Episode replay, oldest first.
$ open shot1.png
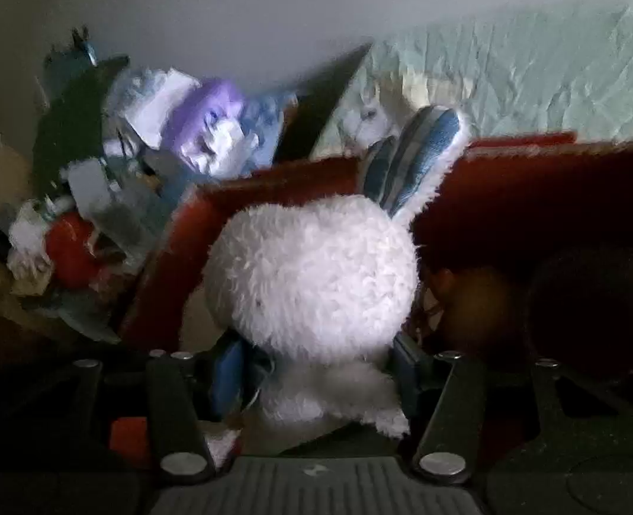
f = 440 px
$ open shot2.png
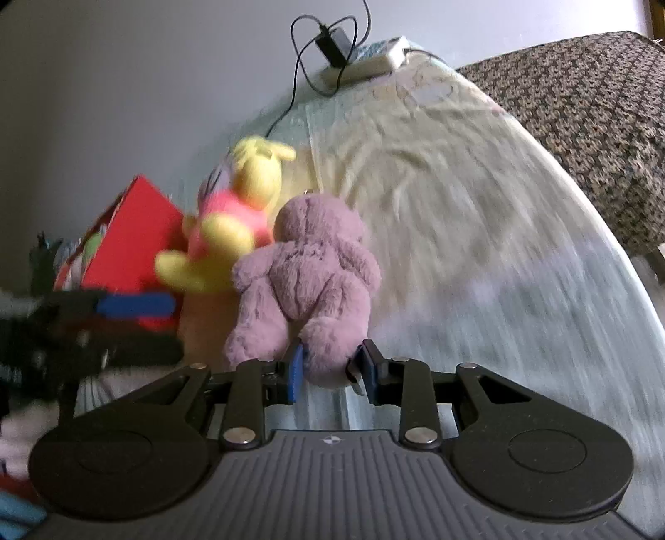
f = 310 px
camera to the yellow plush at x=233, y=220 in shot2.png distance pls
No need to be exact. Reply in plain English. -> I'd estimate 22 cm.
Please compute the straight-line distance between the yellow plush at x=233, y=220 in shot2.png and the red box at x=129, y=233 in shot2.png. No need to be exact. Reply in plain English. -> 17 cm or so.
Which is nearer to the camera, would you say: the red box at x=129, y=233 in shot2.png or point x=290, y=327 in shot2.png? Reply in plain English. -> Point x=290, y=327 in shot2.png is nearer the lens.
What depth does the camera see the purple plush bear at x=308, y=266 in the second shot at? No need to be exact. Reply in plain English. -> Approximately 16 cm.
